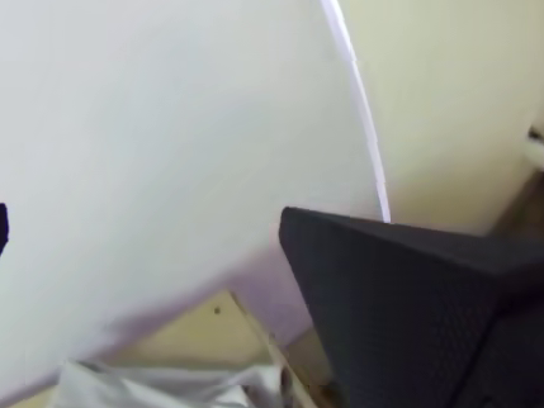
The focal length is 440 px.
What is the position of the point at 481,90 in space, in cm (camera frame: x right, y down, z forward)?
(38.2, -17.1, 69.4)

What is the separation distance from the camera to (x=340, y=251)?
8.9 cm

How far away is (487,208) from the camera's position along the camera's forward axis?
3.197ft

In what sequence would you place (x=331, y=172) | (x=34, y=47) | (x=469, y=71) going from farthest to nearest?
(x=469, y=71) → (x=331, y=172) → (x=34, y=47)

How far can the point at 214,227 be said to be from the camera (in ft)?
1.652

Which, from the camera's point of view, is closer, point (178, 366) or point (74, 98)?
point (74, 98)

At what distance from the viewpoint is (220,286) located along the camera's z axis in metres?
0.566

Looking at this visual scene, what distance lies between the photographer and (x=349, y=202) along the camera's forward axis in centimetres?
62.1

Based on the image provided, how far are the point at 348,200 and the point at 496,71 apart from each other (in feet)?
1.275

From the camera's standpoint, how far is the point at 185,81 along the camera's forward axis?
0.385 metres

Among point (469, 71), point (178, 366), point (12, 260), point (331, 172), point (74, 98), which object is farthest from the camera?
point (469, 71)

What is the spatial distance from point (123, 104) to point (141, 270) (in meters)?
0.205

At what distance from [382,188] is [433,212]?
8.13 inches

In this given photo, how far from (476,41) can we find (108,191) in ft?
1.946

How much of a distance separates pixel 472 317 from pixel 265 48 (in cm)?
39.7

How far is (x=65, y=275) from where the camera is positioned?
0.431m

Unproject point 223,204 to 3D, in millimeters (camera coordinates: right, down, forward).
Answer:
(-54, 0, 491)

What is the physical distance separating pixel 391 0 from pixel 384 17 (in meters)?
0.022

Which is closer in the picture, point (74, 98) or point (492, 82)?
point (74, 98)

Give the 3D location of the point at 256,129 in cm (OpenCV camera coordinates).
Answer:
(-1.6, -7.8, 46.0)

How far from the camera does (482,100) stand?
0.714 m

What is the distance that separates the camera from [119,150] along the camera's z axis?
1.260ft

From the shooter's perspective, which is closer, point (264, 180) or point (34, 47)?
point (34, 47)
